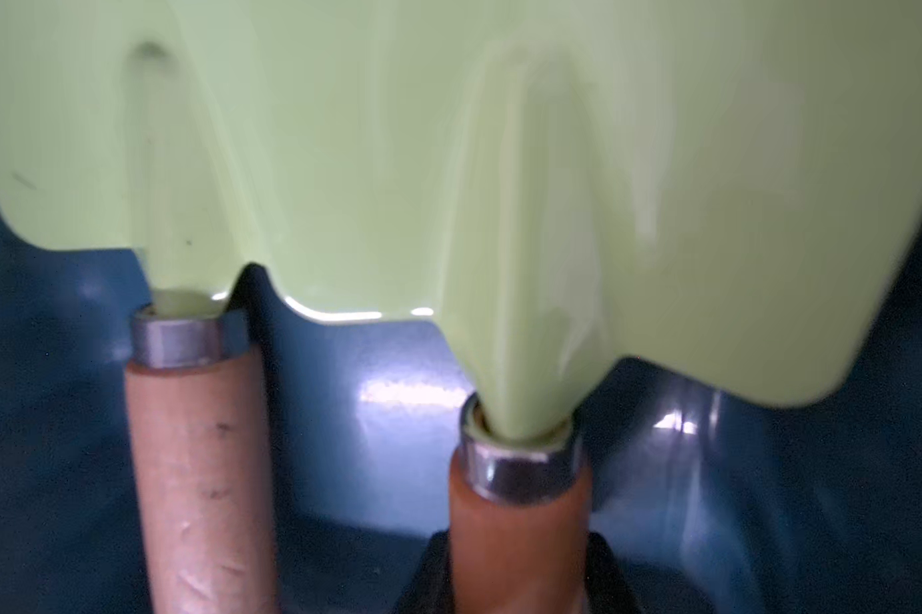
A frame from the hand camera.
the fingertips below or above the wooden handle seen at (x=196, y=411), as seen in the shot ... below
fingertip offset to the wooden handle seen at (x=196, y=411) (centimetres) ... 6 left, then 3 up, then 0 forward
